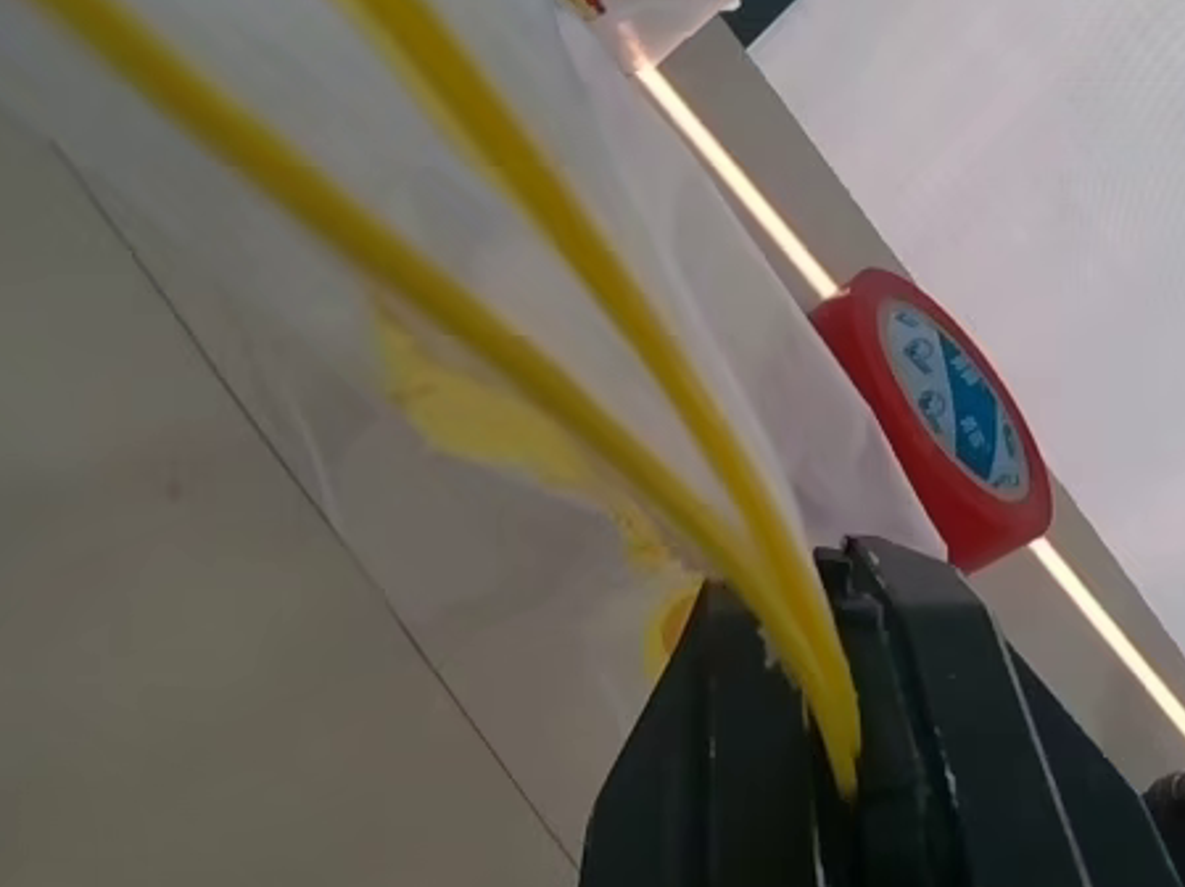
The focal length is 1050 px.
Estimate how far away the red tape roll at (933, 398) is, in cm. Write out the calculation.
Actual size ≈ 10.9 cm
Edges: (860, 272), (1020, 548)
Size in pixels = √((1020 − 860)² + (548 − 272)²) = 319 px
Depth = focal length × actual size / size in pixels = 1050 × 10.9 / 319 = 35.9 cm
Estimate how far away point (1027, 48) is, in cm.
69.0
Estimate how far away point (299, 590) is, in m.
0.181
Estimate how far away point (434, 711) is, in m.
0.189
